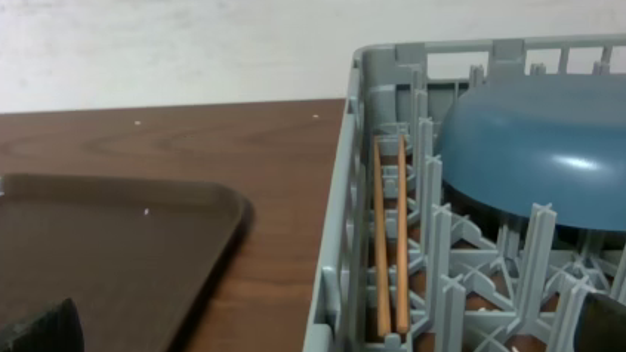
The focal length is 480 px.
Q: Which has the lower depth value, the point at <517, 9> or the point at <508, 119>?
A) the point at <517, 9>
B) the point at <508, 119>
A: B
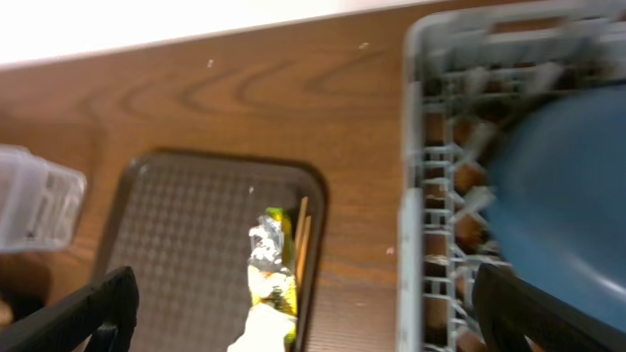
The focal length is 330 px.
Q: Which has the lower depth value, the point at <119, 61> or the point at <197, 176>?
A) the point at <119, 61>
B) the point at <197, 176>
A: B
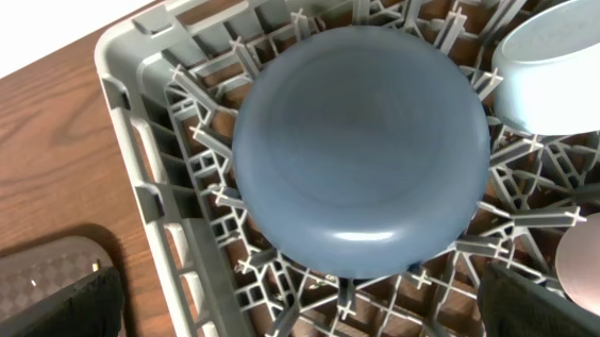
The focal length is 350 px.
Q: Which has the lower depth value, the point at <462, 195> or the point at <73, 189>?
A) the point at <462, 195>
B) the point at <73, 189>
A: A
